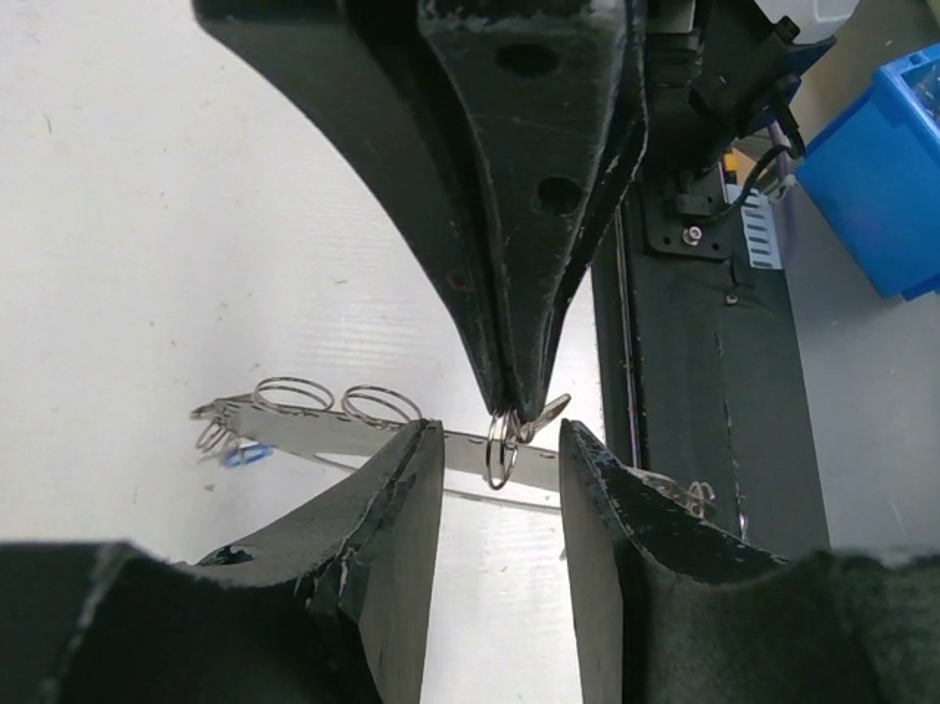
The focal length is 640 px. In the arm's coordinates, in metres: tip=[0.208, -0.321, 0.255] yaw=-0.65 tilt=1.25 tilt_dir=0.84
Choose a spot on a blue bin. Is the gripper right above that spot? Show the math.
Blue bin: pixel (903, 199)
Where the gripper would land: (402, 531)
Error right in the image ≈ 0.334 m
Error up in the image ≈ 0.230 m
Image right, in the arm's axes = (cos(yaw), sin(yaw)) = (cos(-0.65), sin(-0.65)) = (0.796, -0.605)
Image up, in the arm's axes = (-sin(yaw), cos(yaw)) = (0.605, 0.796)
Move = error right * image right + error up * image up = 0.334 * (0.796, -0.605) + 0.230 * (0.605, 0.796) = (0.405, -0.019) m
New position = tip + move = (0.208, -0.321) + (0.405, -0.019) = (0.613, -0.340) m
Distance to move = sqrt(0.405^2 + (-0.019)^2) = 0.405 m
Lined up (within 0.02 m)? 0.405 >= 0.02, so no
